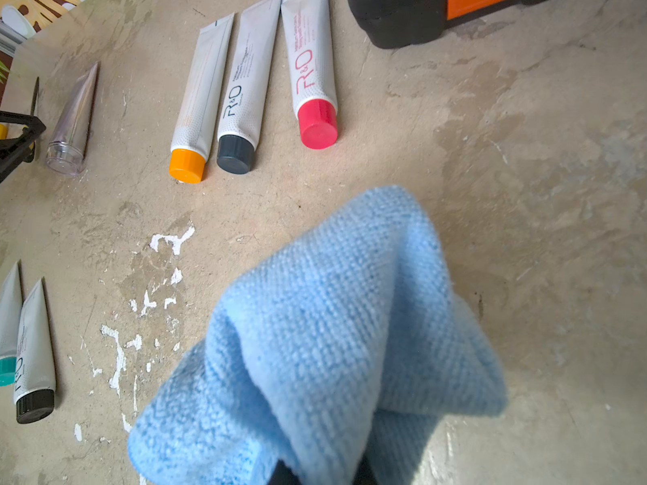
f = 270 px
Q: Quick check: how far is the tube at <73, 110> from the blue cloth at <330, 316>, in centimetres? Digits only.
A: 47.9
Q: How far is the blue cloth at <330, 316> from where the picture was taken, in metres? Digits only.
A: 0.070
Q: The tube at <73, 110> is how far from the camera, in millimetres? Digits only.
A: 357
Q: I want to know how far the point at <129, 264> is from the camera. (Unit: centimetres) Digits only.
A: 28.7
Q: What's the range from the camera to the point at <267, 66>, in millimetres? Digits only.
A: 242
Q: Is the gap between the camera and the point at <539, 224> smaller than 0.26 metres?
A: yes
